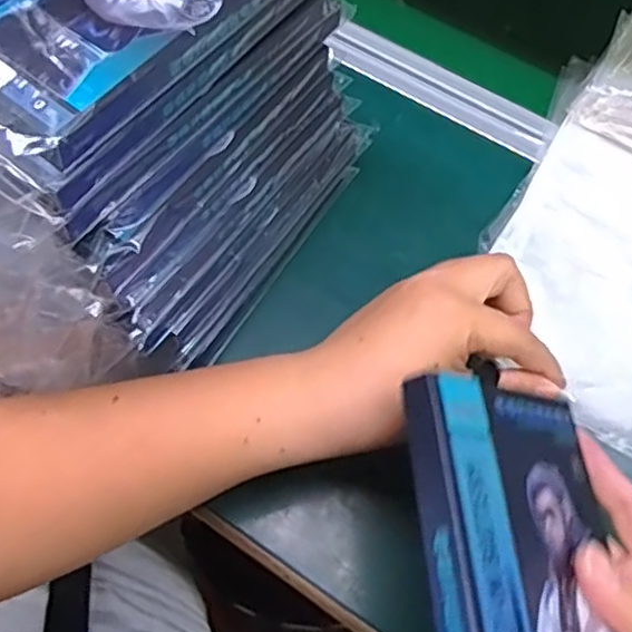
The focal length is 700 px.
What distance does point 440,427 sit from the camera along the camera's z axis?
267mm

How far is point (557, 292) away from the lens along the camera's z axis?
0.42 m

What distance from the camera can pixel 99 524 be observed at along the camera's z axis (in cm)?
31.7

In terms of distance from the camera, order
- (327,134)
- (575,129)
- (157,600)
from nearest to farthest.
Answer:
(327,134) → (575,129) → (157,600)

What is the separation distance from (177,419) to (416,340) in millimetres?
109

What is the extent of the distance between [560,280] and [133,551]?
1.182 feet

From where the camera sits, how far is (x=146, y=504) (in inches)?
12.57

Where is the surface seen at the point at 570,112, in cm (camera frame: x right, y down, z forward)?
(17.8, -14.3, 46.6)

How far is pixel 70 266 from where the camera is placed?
0.28 m

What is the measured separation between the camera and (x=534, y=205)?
43.9 cm

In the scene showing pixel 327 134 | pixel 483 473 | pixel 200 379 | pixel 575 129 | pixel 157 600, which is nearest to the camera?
pixel 483 473

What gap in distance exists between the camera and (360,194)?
44.4cm

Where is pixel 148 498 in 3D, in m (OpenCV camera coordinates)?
(-0.070, 0.075, 0.317)

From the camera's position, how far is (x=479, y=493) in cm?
26.7

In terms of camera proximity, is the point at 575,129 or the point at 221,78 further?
the point at 575,129

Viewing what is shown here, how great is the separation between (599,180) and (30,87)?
364 millimetres

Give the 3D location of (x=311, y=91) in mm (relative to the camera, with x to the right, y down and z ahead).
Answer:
(-2, -118, 354)

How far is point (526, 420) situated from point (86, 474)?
183 millimetres

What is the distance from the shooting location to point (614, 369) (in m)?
0.41

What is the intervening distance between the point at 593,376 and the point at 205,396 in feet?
0.74

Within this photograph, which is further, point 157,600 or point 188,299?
point 157,600

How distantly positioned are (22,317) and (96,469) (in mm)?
70
